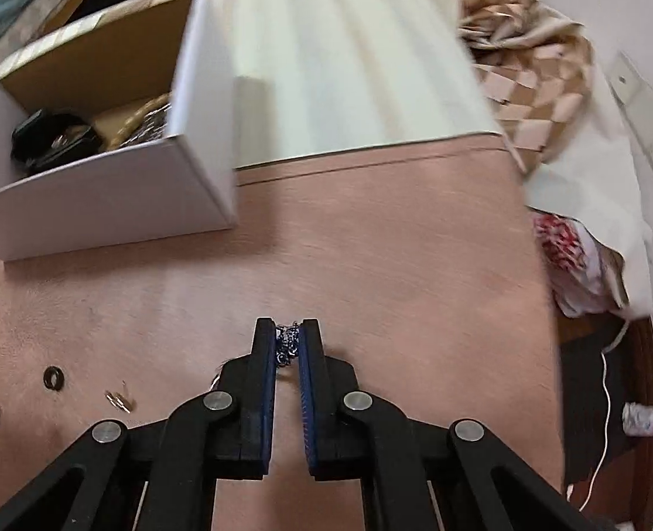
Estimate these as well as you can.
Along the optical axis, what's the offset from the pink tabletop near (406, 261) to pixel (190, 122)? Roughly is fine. -2 in.
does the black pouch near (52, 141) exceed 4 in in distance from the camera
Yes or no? Yes.
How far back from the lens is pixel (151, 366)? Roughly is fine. 6 in.
